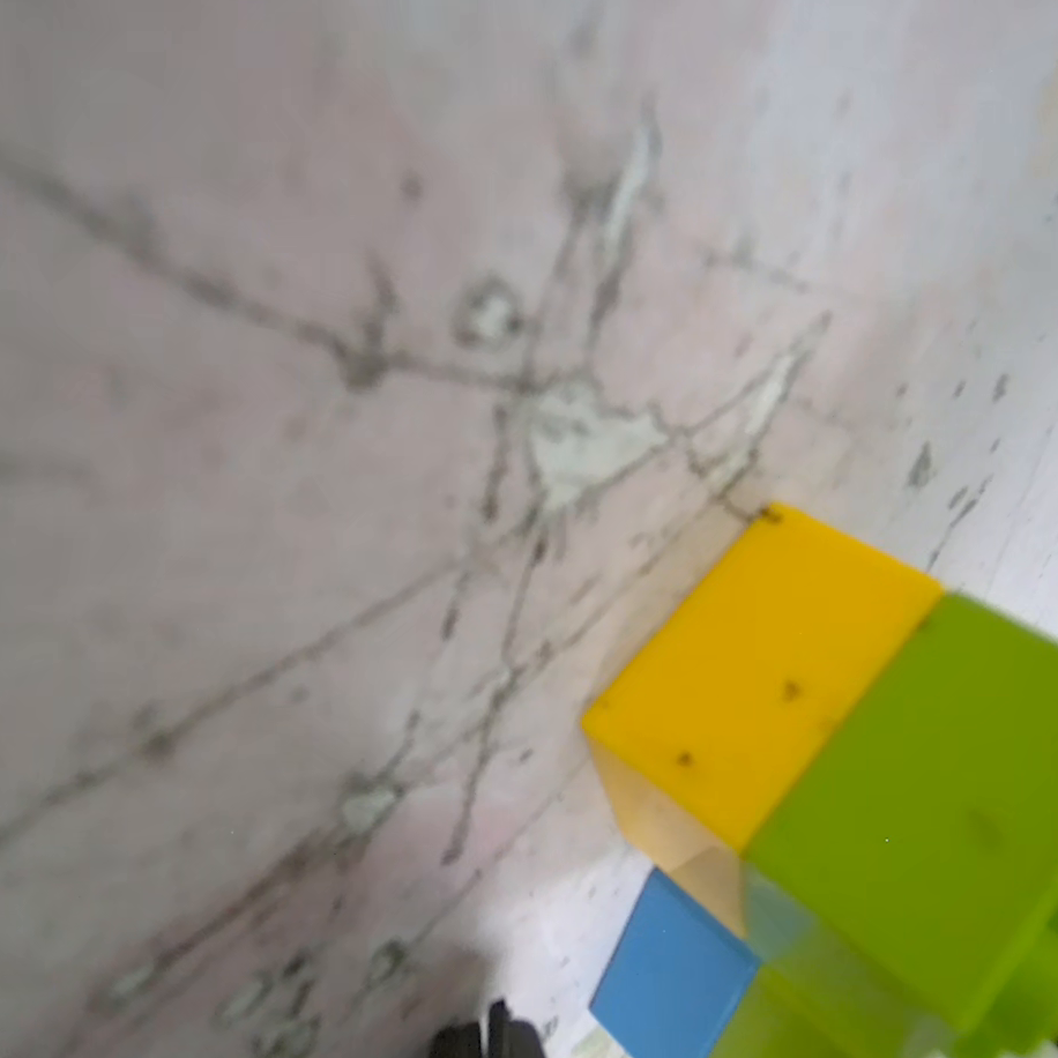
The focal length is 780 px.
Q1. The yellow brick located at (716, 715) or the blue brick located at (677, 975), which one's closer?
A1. yellow brick

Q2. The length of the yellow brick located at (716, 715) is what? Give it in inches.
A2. 1.3

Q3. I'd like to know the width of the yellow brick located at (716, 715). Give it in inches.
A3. 0.7

